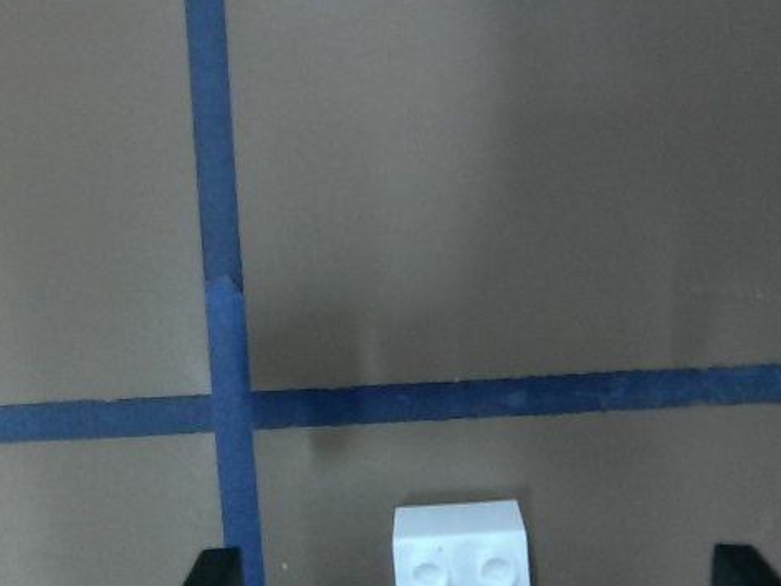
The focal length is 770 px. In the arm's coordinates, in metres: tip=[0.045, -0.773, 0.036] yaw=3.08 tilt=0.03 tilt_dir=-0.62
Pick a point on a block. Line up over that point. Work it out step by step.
Block: pixel (462, 570)
Going straight down, the gripper lands at: (473, 491)
Gap right in the image ~ -0.003 m
Gap up in the image ~ -0.015 m
Image right, in the arm's axes = (cos(yaw), sin(yaw)) = (cos(3.08), sin(3.08)) = (-0.998, 0.062)
Image up, in the arm's axes = (-sin(yaw), cos(yaw)) = (-0.062, -0.998)
Move = gap right * image right + gap up * image up = -0.003 * (-0.998, 0.062) + (-0.015) * (-0.062, -0.998) = (0.004, 0.015) m
Target = tip + move = (0.045, -0.773) + (0.004, 0.015) = (0.049, -0.758) m
Length of the move = sqrt(0.004**2 + 0.015**2) = 0.016 m
Lined up before the move (within 0.02 m)? 0.016 < 0.02, so yes
